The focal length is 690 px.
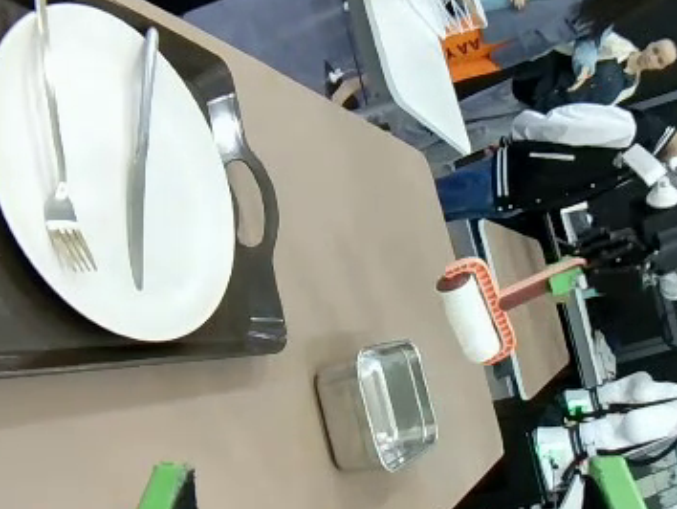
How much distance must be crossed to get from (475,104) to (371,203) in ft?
9.520

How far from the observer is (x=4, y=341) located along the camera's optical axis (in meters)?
0.366

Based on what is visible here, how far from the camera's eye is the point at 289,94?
2.719 ft

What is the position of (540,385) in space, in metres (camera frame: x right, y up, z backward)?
(0.681, -0.442, -2.259)

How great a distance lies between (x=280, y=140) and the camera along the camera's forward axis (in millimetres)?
770

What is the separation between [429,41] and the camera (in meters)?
1.702

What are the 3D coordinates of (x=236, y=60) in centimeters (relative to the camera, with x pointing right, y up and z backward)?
(-11.1, 20.9, -72.5)

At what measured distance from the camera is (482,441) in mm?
1128

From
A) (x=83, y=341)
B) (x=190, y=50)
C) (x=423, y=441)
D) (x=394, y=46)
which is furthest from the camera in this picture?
(x=394, y=46)

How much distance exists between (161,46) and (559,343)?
8.461ft

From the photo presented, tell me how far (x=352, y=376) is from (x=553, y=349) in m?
2.215

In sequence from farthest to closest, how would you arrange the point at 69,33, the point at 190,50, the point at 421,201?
the point at 421,201
the point at 190,50
the point at 69,33

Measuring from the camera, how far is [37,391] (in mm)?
382

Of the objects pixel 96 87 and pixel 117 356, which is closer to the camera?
pixel 117 356

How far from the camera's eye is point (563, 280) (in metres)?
0.756

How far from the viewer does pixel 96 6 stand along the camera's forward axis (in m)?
0.501

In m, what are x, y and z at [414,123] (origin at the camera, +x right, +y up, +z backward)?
(0.161, 0.284, -1.481)

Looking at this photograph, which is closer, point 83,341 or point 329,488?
point 83,341

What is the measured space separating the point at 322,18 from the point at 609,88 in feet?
4.984

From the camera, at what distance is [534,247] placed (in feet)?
9.565

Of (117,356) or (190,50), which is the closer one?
(117,356)

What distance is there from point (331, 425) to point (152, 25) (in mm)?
406

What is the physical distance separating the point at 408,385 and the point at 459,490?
0.847ft
